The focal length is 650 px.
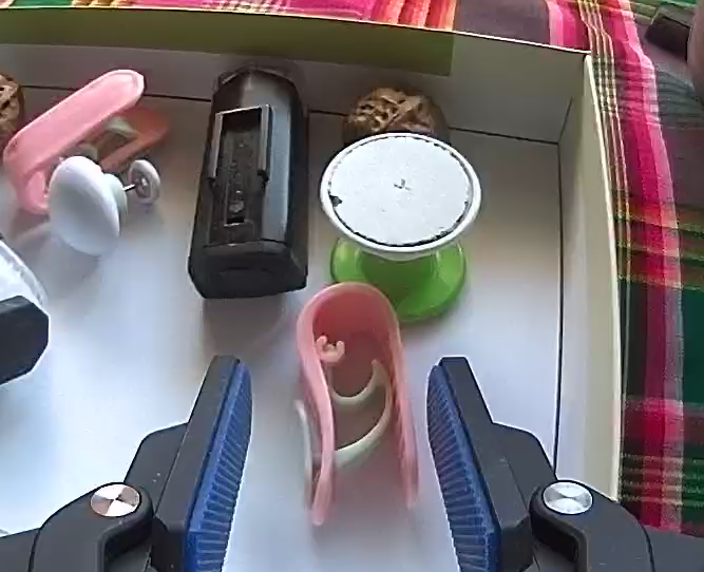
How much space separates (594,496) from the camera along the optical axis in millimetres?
82

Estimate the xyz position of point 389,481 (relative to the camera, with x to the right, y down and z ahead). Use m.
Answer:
(0.008, 0.042, 0.134)

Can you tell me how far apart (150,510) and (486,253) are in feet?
0.367

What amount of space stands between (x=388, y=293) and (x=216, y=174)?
51mm

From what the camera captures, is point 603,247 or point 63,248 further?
point 63,248

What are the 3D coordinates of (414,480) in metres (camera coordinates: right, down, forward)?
(0.013, 0.041, 0.132)

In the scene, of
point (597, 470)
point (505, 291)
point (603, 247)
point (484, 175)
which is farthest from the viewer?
point (484, 175)

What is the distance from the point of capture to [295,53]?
0.175m

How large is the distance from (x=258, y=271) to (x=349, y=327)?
25mm

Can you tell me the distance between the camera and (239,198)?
0.150 m

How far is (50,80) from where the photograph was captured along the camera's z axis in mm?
200

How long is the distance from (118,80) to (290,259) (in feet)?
0.247

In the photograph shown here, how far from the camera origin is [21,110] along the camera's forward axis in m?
0.184

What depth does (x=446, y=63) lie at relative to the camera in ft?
0.554

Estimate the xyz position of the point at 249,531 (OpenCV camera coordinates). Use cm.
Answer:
(-2.1, 5.2, 12.8)

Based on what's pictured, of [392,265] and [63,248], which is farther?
[63,248]

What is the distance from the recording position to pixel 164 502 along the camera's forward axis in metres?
0.080

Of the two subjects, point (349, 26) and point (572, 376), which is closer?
point (572, 376)

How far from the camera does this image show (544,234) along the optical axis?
167 mm

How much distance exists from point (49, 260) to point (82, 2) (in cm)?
13.6

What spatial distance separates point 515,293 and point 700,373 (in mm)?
53

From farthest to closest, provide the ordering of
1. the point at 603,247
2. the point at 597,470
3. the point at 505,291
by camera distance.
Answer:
1. the point at 505,291
2. the point at 603,247
3. the point at 597,470

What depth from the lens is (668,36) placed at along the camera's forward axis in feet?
0.719
